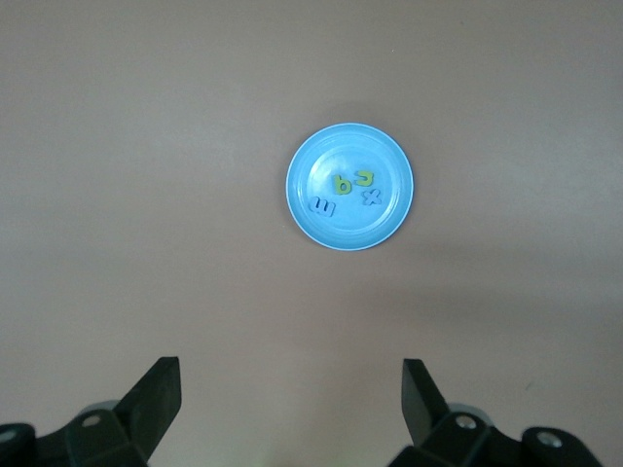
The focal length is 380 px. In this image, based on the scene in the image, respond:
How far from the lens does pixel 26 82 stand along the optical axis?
62.8 cm

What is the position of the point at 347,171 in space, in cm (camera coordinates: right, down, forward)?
(5.2, -10.6, 60.7)

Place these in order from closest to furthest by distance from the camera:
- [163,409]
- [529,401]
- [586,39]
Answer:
[163,409]
[586,39]
[529,401]

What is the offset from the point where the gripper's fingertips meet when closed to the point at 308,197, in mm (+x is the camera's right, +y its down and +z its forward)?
(0, -127, 451)

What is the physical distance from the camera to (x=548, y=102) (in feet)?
1.90

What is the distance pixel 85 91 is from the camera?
24.55 inches

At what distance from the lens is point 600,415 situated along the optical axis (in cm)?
63.7

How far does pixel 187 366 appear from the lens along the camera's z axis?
67.7 centimetres

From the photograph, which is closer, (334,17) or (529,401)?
(334,17)

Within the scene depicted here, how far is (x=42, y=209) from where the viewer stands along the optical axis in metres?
0.66

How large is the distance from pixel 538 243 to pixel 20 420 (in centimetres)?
98.9

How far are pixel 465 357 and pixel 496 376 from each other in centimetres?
6.3

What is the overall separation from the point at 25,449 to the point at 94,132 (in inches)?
25.78

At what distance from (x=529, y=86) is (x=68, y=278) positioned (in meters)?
0.84

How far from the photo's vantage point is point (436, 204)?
2.003 feet

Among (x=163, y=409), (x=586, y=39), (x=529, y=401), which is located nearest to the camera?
(x=163, y=409)

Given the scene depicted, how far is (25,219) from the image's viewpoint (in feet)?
2.17

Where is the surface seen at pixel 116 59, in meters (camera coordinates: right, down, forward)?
(-0.325, -0.292, 0.613)

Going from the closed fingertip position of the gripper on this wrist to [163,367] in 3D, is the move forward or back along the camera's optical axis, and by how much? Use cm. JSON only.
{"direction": "back", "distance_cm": 2.5}

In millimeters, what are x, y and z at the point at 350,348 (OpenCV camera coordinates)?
(63, 192, 651)

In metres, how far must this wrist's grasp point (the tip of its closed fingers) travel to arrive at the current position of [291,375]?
0.53

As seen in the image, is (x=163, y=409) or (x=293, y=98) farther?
(x=293, y=98)

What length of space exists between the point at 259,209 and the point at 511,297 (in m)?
0.44

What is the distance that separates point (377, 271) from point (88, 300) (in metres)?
0.52

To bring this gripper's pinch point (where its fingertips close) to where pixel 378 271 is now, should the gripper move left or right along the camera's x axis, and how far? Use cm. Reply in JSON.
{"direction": "right", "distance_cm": 11.6}

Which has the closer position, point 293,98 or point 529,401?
point 293,98

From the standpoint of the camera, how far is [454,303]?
629mm
